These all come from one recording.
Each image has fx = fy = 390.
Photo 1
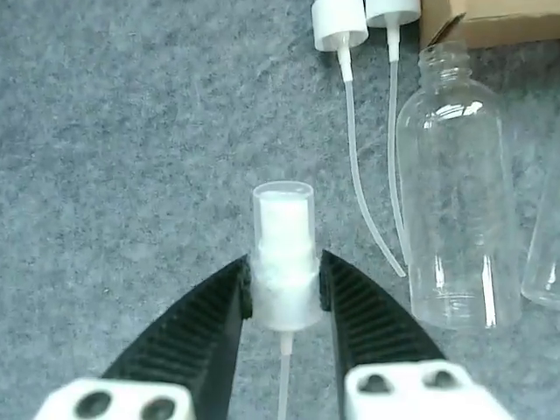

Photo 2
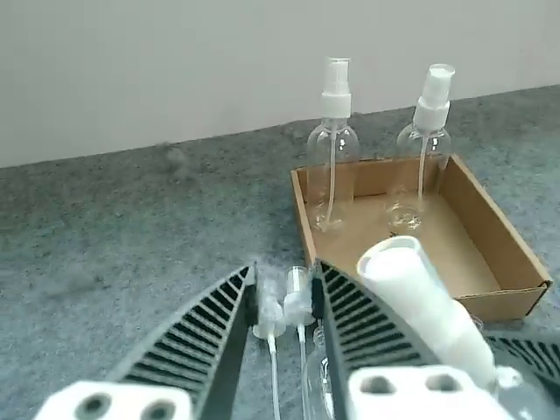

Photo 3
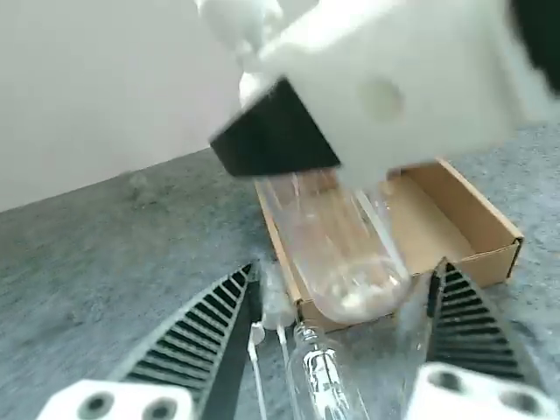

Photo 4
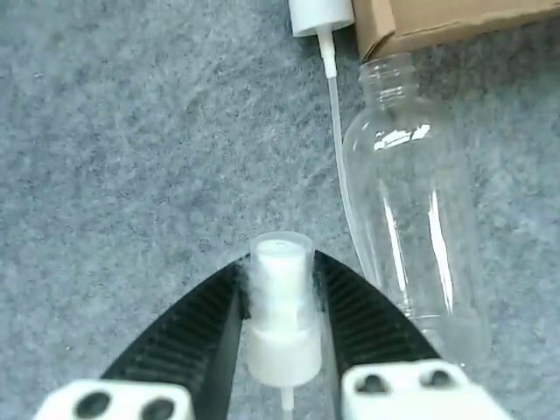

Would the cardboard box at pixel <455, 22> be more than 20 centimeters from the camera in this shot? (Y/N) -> N.
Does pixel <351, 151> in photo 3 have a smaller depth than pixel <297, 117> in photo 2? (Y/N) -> Y.
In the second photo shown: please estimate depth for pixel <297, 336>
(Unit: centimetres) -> Approximately 28.0 centimeters.
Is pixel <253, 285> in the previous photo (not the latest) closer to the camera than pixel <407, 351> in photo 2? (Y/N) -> N.
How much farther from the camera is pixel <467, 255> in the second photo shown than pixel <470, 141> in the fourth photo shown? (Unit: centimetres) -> 16.6 centimeters.
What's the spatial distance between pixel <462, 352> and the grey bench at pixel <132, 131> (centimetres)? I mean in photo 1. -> Approximately 18.9 centimeters.
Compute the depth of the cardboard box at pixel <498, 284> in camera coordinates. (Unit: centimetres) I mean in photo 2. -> Approximately 30.1 centimeters.
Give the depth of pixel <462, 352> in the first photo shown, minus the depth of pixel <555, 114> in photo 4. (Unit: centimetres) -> 3.2 centimeters.
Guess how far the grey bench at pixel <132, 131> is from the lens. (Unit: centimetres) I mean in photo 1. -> Approximately 19.2 centimeters.
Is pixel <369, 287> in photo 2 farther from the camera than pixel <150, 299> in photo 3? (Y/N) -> N.
